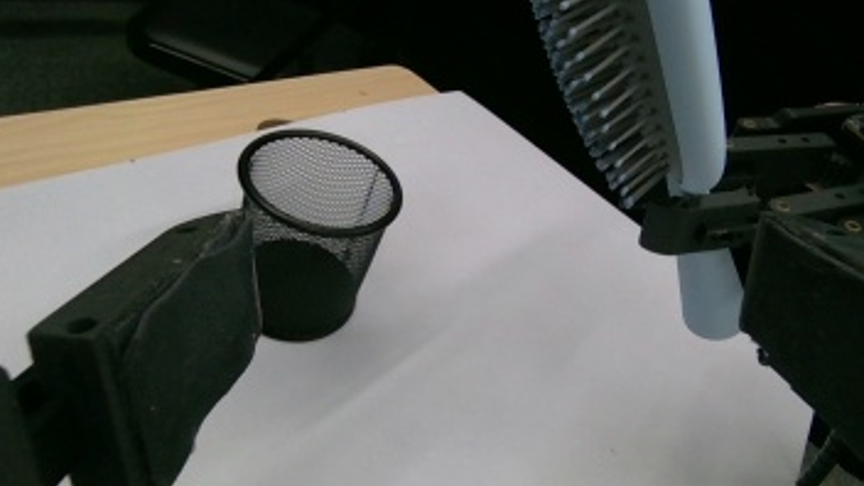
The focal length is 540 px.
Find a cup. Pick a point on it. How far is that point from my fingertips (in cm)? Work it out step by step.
Where the fingertips would meet: pixel (513, 242), depth ~ 11.2 cm
Cup: pixel (320, 185), depth ~ 34.2 cm
Forward = object depth - fingertip depth = 34.2 - 11.2 = 23.0 cm
Right of the fingertips ~ -10.3 cm
Down from the fingertips ~ -3.3 cm
Total distance = sqrt(forward**2 + right**2 + down**2) = sqrt(23.0**2 + (-10.3)**2 + (-3.3)**2) = 25.4 cm
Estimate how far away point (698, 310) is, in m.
0.241
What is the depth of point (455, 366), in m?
0.358
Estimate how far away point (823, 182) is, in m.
0.222
